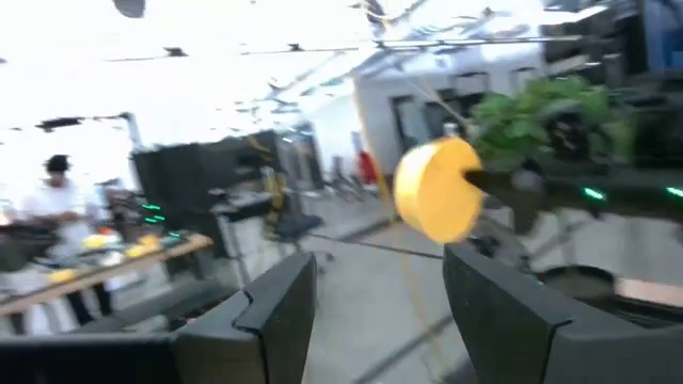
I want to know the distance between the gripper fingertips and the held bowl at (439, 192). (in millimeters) approximately 330 millimeters
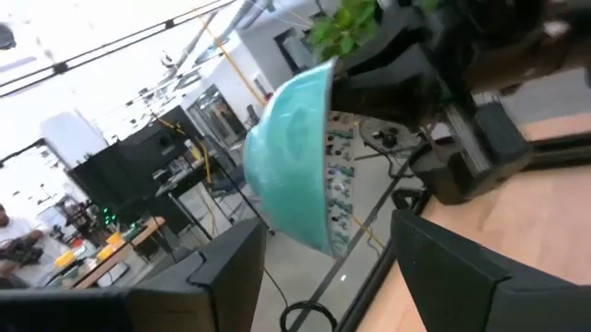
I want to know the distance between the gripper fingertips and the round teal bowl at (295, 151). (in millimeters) approximately 42 millimeters
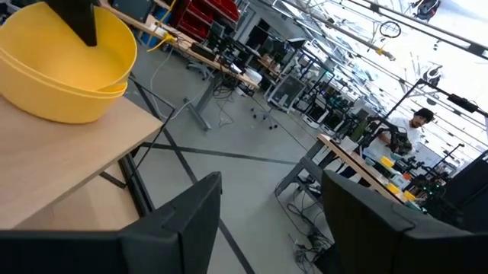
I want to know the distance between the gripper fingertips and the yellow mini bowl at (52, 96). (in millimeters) approximately 241 millimeters
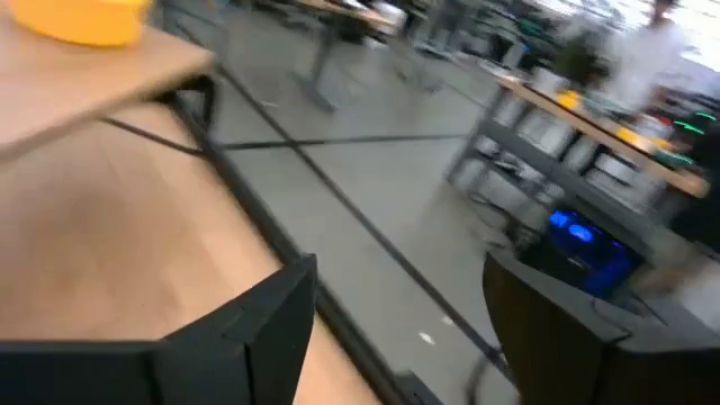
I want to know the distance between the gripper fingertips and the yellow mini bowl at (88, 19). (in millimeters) approximately 382 millimeters
